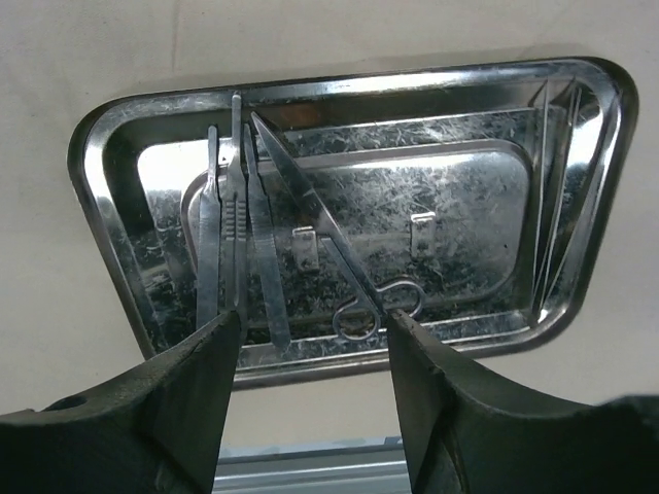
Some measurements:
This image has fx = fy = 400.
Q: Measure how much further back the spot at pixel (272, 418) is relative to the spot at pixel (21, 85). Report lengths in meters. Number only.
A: 0.110
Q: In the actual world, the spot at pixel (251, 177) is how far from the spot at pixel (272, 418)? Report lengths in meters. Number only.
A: 0.168
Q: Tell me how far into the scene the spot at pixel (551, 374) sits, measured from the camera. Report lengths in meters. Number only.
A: 0.271
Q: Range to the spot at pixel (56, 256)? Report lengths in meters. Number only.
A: 0.194
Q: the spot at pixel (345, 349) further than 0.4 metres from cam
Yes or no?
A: no
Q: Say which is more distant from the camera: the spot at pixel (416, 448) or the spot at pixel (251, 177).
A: spot at pixel (251, 177)
